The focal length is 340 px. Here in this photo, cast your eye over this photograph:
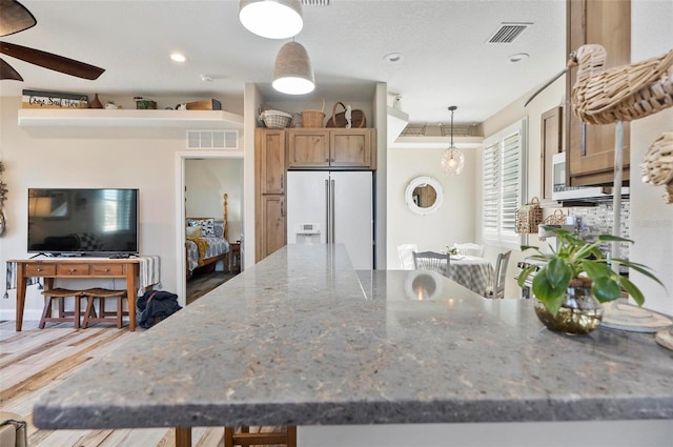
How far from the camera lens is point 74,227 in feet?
13.3

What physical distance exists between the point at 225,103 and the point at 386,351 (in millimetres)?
4400

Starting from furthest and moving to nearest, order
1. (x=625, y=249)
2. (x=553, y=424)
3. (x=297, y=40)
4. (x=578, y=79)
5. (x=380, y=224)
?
(x=380, y=224)
(x=297, y=40)
(x=625, y=249)
(x=578, y=79)
(x=553, y=424)

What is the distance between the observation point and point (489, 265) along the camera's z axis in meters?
3.92

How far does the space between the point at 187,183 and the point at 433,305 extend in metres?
8.50

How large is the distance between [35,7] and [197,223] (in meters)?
5.57

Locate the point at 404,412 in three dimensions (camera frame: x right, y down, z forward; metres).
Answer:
(0.08, 0.22, 0.40)

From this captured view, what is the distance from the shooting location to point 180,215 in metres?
4.30

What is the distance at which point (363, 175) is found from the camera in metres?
3.80

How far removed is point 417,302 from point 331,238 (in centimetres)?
294

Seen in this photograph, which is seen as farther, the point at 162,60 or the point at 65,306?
the point at 65,306

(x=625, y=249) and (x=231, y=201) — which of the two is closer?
(x=625, y=249)

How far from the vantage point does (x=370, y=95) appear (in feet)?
13.6

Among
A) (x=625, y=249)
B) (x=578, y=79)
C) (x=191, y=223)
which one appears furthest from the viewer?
(x=191, y=223)

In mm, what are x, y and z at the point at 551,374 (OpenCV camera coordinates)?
(290, 205, 459)

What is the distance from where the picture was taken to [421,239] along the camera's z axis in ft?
18.7

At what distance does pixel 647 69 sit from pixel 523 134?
13.3 ft

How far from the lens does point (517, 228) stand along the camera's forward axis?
3.88m

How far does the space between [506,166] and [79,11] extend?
4.74 m

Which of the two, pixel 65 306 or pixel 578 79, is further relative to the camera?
pixel 65 306

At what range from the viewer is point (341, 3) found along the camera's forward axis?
238cm

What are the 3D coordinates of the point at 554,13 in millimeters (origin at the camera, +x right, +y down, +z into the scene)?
(1587, -1530, 2473)

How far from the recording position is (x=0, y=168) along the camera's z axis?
4.22m
